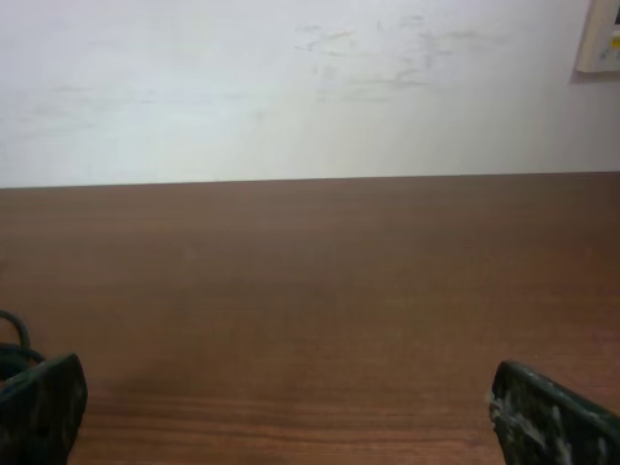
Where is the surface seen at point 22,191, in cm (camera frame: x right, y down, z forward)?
(-45.0, -6.4, 63.1)

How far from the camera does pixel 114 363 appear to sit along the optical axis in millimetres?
324

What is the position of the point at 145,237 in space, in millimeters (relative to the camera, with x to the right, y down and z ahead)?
(-198, 5, 496)

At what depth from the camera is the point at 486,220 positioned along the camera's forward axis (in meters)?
0.509

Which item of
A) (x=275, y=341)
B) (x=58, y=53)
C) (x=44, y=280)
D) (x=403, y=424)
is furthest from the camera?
(x=58, y=53)

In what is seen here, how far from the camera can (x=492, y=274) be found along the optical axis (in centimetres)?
41.3

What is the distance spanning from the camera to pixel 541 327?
1.147 ft

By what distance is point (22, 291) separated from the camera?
40.9 centimetres

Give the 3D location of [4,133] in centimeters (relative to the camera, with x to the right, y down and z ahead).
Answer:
(-45.6, -14.8, 59.9)

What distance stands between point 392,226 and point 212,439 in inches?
12.43

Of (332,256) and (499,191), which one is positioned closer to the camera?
(332,256)

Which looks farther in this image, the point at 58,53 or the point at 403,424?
the point at 58,53

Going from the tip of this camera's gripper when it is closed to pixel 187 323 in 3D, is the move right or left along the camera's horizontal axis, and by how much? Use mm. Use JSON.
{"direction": "left", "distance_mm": 103}

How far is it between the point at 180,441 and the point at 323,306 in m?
0.163

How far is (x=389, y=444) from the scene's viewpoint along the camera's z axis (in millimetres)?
262

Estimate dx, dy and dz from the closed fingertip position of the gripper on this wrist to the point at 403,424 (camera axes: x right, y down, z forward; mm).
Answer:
(65, 90, 179)

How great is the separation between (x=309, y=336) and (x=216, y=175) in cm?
36.0

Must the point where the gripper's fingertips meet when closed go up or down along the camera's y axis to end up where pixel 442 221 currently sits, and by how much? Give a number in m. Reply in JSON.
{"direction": "up", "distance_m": 0.048}

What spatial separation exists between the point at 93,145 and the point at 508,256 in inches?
22.57

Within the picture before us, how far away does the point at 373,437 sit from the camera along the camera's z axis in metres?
0.266

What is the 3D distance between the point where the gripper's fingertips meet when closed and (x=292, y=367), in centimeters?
23.2

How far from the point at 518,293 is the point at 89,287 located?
0.412m

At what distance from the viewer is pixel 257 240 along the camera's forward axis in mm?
482

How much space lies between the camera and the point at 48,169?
627 mm

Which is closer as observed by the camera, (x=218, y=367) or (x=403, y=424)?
(x=403, y=424)

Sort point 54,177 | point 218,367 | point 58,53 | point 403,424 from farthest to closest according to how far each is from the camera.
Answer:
point 54,177, point 58,53, point 218,367, point 403,424

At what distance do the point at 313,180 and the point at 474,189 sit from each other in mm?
225
